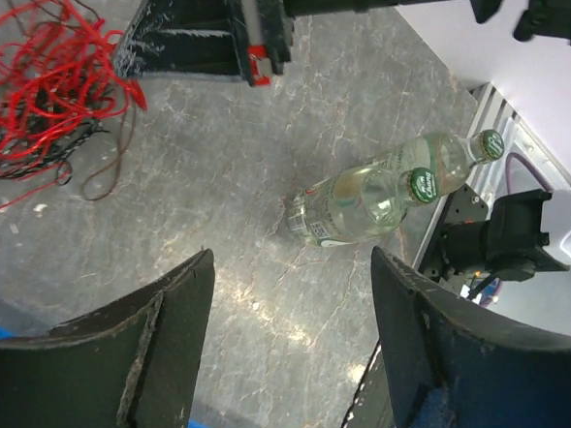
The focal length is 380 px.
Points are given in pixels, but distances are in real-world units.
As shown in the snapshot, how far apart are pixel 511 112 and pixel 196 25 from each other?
0.62 metres

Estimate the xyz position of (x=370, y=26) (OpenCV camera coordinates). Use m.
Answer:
(0.117, -0.258, 0.513)

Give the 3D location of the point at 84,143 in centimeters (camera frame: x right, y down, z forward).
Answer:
(-17.2, -6.0, 32.8)

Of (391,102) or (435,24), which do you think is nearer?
(391,102)

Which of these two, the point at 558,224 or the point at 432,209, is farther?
the point at 432,209

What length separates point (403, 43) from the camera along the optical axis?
0.54m

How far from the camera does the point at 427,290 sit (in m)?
0.10

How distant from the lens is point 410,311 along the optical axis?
97mm

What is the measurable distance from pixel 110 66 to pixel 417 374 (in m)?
0.36

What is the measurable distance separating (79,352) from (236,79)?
166 millimetres

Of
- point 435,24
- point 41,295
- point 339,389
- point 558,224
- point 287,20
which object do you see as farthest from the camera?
point 435,24

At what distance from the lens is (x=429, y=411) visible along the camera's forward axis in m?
0.08

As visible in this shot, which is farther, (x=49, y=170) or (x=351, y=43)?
(x=351, y=43)

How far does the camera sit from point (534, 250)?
14.36 inches

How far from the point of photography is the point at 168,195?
1.158 ft

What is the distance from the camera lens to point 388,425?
415mm

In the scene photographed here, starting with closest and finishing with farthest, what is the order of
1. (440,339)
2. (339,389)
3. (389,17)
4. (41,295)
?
(440,339)
(41,295)
(339,389)
(389,17)

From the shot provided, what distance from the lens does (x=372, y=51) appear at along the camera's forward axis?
0.51 meters

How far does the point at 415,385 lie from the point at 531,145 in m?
0.69

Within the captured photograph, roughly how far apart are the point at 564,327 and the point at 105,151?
70.6 cm

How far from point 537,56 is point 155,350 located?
0.66 meters

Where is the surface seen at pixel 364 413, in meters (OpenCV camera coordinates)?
(0.084, 0.215, 0.406)

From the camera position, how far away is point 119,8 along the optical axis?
36.0 cm
